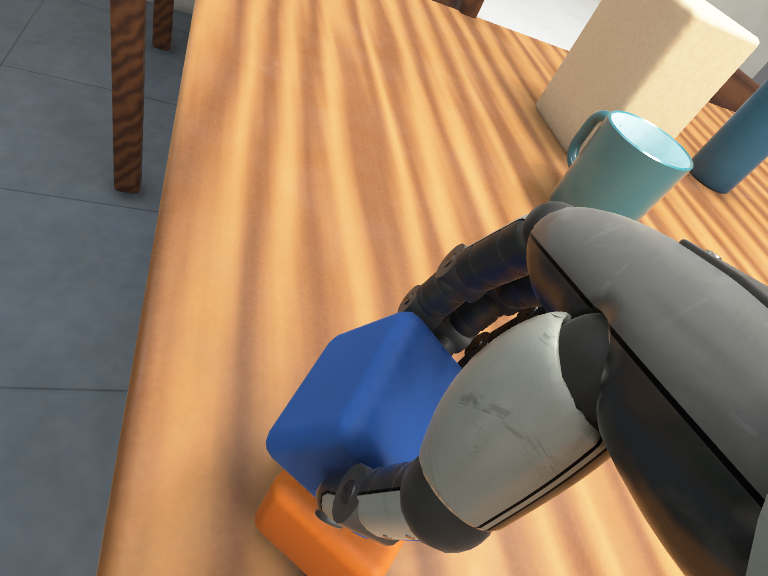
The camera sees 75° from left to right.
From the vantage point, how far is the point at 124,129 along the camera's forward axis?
132.9 cm

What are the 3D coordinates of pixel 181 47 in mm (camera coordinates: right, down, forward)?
(-868, -1031, 2133)

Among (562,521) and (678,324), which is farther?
(562,521)

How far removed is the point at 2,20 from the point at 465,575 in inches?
94.56

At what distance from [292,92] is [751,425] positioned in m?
0.436

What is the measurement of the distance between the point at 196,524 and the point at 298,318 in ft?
0.372

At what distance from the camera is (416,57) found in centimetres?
58.5

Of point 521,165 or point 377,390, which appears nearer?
point 377,390

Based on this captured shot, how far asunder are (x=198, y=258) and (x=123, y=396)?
0.989m

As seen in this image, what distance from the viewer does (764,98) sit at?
0.587 meters

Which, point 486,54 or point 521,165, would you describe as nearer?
point 521,165

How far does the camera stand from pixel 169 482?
19.8 cm

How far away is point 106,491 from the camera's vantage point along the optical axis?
97.5 centimetres

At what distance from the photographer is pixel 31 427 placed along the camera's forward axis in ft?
3.280

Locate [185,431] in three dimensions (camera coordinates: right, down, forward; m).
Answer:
(-0.085, 0.061, 0.213)

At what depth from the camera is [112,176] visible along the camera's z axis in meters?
1.513

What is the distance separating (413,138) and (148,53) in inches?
79.22

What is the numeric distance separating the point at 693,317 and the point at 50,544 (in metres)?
1.139

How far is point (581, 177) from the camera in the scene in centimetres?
42.4

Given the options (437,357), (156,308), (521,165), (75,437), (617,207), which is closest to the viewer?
(437,357)

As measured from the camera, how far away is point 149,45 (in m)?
2.053

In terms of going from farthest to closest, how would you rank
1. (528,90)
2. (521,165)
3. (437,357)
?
(528,90)
(521,165)
(437,357)

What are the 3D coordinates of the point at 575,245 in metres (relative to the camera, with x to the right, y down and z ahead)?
(0.035, -0.008, 0.090)
